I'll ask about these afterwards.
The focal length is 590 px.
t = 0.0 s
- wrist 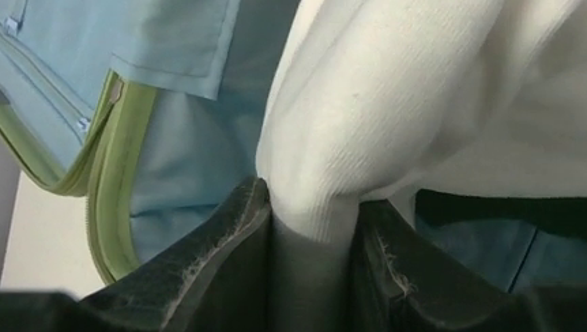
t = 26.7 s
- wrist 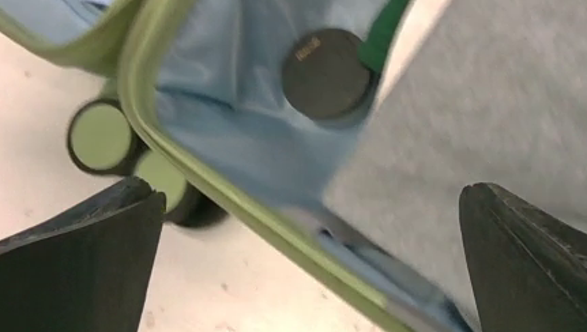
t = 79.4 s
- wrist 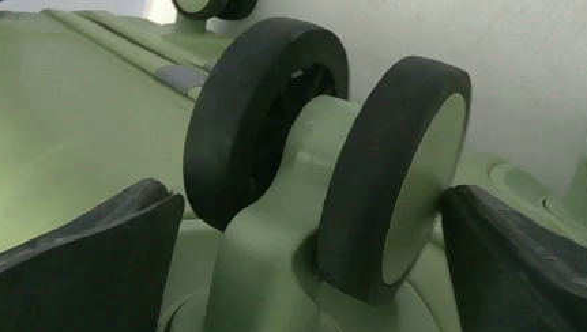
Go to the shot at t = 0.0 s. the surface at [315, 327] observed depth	112 mm.
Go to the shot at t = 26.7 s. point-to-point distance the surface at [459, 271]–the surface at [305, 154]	156 mm.
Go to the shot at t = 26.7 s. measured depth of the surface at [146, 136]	317 mm.
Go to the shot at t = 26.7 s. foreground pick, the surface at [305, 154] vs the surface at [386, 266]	The surface at [386, 266].
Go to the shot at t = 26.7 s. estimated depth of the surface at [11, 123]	514 mm.
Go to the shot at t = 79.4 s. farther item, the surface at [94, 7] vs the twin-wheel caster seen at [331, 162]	The surface at [94, 7].
